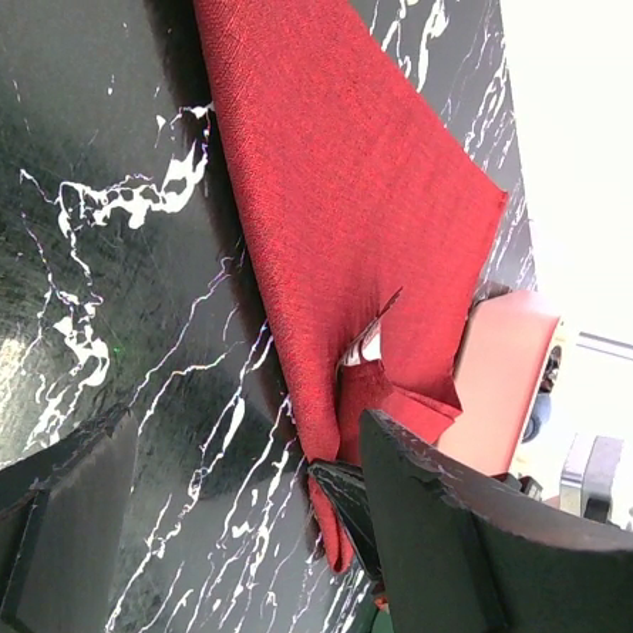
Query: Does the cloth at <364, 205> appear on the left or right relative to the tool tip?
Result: right
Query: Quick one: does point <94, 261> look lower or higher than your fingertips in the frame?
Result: higher
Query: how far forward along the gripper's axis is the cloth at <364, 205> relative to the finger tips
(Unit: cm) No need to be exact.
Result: 18 centimetres
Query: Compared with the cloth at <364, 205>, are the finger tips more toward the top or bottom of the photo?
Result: bottom
